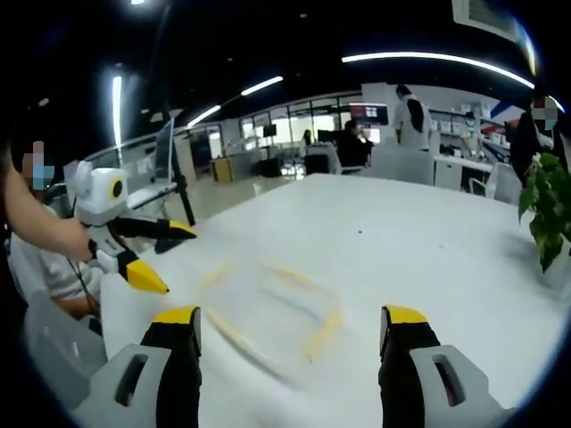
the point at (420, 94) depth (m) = 3.22
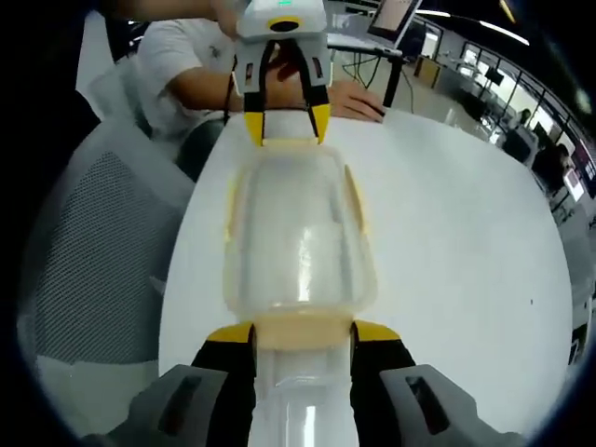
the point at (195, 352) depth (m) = 0.15
